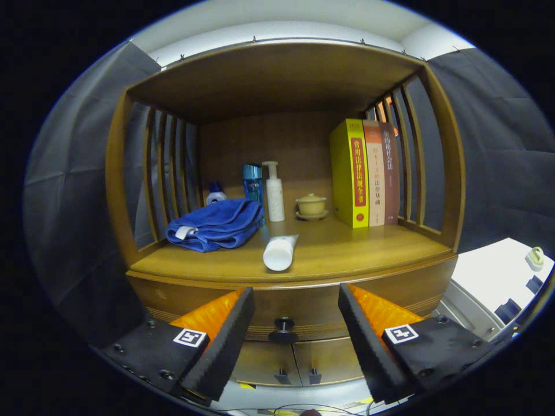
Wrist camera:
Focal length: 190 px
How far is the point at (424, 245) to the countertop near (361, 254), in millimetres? 113
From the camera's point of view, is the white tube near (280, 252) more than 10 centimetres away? yes
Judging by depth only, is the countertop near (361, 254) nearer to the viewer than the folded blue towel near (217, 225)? yes
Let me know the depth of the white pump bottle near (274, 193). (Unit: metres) 0.496
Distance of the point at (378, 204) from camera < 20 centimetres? no
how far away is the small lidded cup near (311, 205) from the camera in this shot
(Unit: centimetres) 46.6
